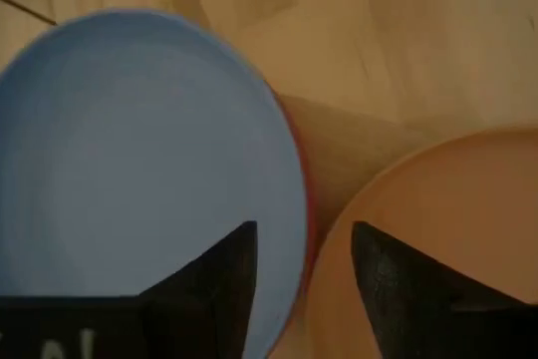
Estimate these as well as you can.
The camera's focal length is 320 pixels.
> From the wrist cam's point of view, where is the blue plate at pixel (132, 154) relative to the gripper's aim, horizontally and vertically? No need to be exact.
Move the gripper 9 cm left and 1 cm up.
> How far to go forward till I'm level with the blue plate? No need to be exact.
8 cm ahead.
